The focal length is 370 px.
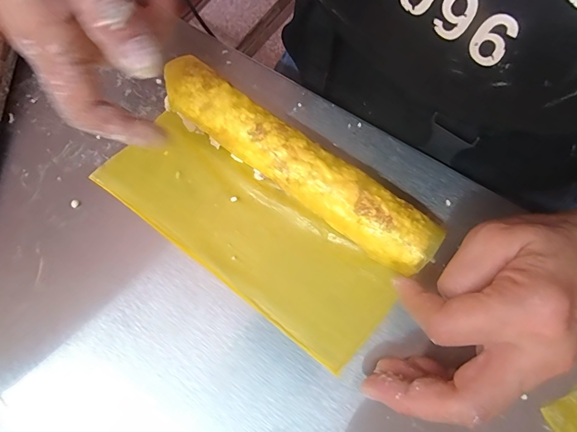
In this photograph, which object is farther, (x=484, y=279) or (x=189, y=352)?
(x=189, y=352)

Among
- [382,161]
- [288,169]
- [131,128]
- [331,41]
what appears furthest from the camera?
[331,41]

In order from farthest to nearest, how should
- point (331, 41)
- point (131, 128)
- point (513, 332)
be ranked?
point (331, 41) → point (131, 128) → point (513, 332)

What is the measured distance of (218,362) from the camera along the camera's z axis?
0.214 metres

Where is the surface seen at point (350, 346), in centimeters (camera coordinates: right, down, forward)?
(3.6, 7.7, 21.3)

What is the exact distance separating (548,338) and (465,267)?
0.150ft

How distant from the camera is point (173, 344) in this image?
0.717 feet

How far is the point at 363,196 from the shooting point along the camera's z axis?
21.8 centimetres

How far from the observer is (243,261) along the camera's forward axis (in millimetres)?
236

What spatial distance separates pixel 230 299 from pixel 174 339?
0.129 ft

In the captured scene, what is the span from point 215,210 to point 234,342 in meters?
0.085

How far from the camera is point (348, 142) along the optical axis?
0.271 meters

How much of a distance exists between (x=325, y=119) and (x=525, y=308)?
0.602 ft

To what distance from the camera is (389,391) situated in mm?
178

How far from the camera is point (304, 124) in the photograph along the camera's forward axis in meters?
0.277

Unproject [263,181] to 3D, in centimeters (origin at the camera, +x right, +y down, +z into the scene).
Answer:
(-1.7, -2.4, 25.5)

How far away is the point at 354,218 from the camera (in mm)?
217

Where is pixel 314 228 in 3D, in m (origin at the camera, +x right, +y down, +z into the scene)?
(0.017, 0.008, 0.242)

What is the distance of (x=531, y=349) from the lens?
0.153 metres

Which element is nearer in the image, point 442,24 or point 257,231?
point 442,24

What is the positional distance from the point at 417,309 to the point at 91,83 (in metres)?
0.195

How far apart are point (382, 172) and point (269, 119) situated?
0.287ft

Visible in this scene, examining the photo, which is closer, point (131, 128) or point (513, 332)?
point (513, 332)
